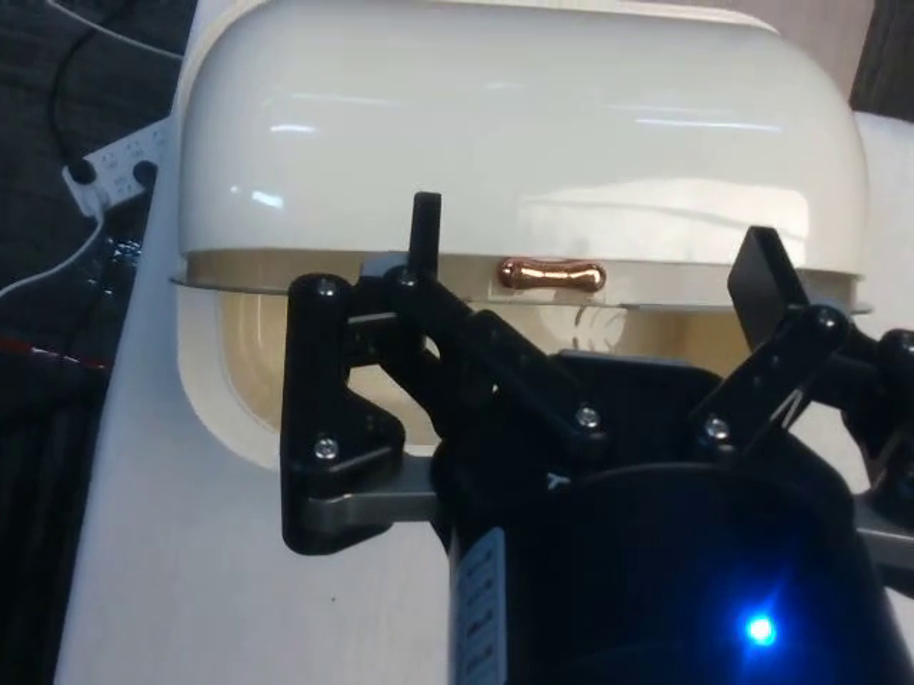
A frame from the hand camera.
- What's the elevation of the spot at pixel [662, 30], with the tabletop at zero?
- about 0.227 m
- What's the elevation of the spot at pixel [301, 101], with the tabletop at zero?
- about 0.251 m
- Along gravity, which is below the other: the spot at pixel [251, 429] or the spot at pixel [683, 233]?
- the spot at pixel [251, 429]
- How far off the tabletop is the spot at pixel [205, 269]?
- about 0.250 m
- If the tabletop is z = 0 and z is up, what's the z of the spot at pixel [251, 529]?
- about 0.000 m
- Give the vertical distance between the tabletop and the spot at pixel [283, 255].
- about 0.266 m
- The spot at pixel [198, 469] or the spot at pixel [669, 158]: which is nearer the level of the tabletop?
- the spot at pixel [198, 469]
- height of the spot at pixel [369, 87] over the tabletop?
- about 0.251 m
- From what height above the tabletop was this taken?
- about 0.610 m
